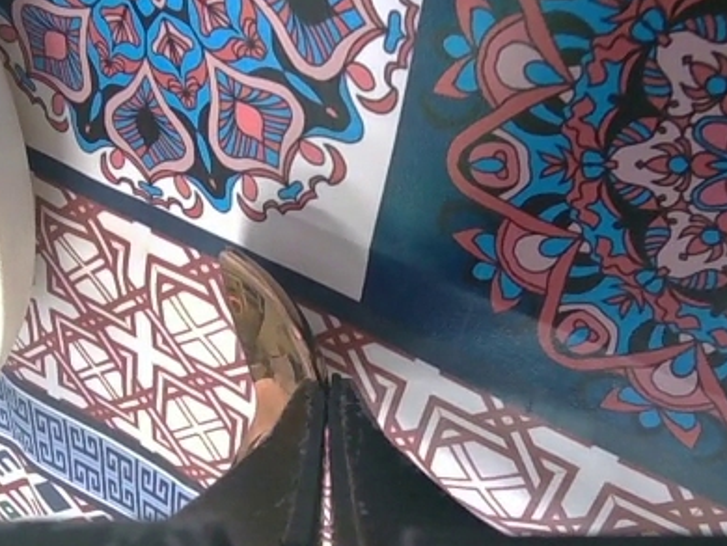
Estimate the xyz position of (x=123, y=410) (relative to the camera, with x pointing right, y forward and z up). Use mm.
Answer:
(-73, 215, -42)

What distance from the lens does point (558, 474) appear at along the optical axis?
0.146 meters

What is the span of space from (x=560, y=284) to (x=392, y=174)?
0.116 feet

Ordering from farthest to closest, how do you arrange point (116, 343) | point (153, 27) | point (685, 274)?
point (116, 343) → point (153, 27) → point (685, 274)

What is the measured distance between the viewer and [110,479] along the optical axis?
242mm

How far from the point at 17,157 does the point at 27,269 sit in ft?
0.093

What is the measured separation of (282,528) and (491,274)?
0.235ft

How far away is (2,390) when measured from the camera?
250 mm

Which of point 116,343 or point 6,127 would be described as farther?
point 116,343

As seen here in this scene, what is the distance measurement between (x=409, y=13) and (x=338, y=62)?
1.6cm

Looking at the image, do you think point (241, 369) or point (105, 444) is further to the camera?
point (105, 444)

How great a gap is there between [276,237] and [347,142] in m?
0.029

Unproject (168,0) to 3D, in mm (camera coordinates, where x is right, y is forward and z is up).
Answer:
(-37, 138, 51)

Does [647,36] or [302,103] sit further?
[302,103]

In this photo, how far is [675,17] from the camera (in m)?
0.101

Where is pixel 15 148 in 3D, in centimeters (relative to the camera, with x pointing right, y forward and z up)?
(-7.6, 15.6, 2.7)

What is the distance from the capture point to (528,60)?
0.113 meters

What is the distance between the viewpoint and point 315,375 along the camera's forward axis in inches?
5.96

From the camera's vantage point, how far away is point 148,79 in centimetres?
14.9

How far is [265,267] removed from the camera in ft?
0.520

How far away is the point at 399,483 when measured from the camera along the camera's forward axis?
90 millimetres

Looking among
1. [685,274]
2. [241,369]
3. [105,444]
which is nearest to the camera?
[685,274]

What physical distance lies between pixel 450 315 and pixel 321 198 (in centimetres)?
3.4
